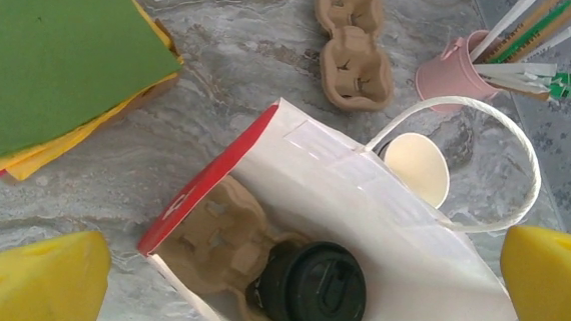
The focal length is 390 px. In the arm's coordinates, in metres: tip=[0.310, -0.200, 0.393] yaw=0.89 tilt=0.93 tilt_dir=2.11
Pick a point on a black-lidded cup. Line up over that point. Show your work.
Black-lidded cup: pixel (309, 288)
Where the gripper would land: (154, 266)
Error right in the picture ≈ 0.118 m
Error up in the picture ≈ -0.017 m
Picture right, in the arm's axes = (cos(yaw), sin(yaw)) = (cos(0.89), sin(0.89)) = (0.629, 0.777)
Picture up, in the arm's axes = (-sin(yaw), cos(yaw)) = (-0.777, 0.629)
Move = error right × picture right + error up × picture up = 0.118 × (0.629, 0.777) + (-0.017) × (-0.777, 0.629) = (0.087, 0.081) m
Target = tip + move = (0.310, -0.200) + (0.087, 0.081) = (0.397, -0.119) m
Length of the move = √(0.087² + 0.081²) = 0.119 m
Lined up before moving (within 0.02 m)? 0.119 ≥ 0.02, so no
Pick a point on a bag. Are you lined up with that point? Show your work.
Bag: pixel (320, 183)
Where the gripper would land: (154, 266)
Error right in the picture ≈ 0.106 m
Error up in the picture ≈ 0.064 m
Picture right, in the arm's axes = (cos(yaw), sin(yaw)) = (cos(0.89), sin(0.89)) = (0.629, 0.777)
Picture up, in the arm's axes = (-sin(yaw), cos(yaw)) = (-0.777, 0.629)
Move = error right × picture right + error up × picture up = 0.106 × (0.629, 0.777) + 0.064 × (-0.777, 0.629) = (0.017, 0.123) m
Target = tip + move = (0.310, -0.200) + (0.017, 0.123) = (0.327, -0.077) m
Length of the move = √(0.017² + 0.123²) = 0.124 m
Lined up (within 0.02 m)? 0.124 ≥ 0.02, so no
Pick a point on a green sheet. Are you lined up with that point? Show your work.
Green sheet: pixel (64, 47)
Where the gripper would land: (154, 266)
Error right in the picture ≈ -0.121 m
Error up in the picture ≈ 0.202 m
Picture right, in the arm's axes = (cos(yaw), sin(yaw)) = (cos(0.89), sin(0.89)) = (0.629, 0.777)
Picture up, in the arm's axes = (-sin(yaw), cos(yaw)) = (-0.777, 0.629)
Move = error right × picture right + error up × picture up = -0.121 × (0.629, 0.777) + 0.202 × (-0.777, 0.629) = (-0.233, 0.033) m
Target = tip + move = (0.310, -0.200) + (-0.233, 0.033) = (0.077, -0.167) m
Length of the move = √((-0.233)² + 0.033²) = 0.235 m
Lined up (within 0.02 m)? 0.235 ≥ 0.02, so no
